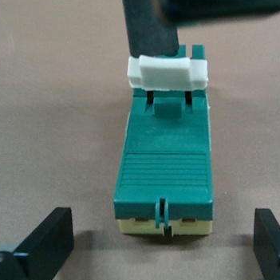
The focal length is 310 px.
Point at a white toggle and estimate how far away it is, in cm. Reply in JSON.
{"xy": [166, 72], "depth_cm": 16.2}
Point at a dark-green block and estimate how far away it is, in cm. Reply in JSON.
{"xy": [163, 155], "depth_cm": 15.0}
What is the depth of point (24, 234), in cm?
15.0
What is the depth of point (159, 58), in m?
0.16
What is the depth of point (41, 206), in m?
0.16
